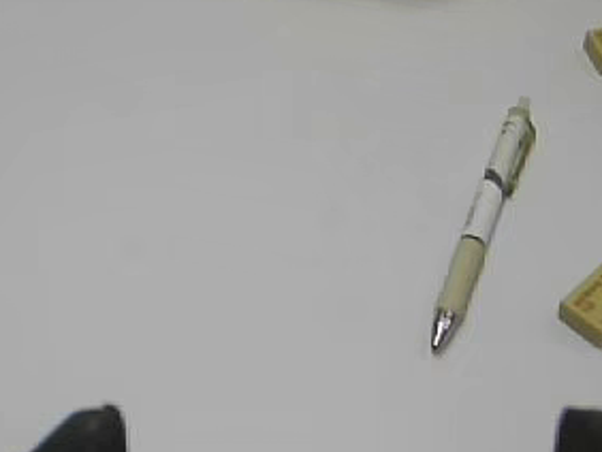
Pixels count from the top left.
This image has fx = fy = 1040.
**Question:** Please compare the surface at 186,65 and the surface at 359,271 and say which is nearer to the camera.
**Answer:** The surface at 359,271

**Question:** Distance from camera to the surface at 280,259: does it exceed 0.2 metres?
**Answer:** Yes

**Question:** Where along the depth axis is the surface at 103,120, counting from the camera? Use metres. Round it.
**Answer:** 0.49 metres

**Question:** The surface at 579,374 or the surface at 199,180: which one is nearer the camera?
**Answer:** The surface at 579,374

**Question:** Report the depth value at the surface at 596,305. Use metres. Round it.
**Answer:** 0.39 metres

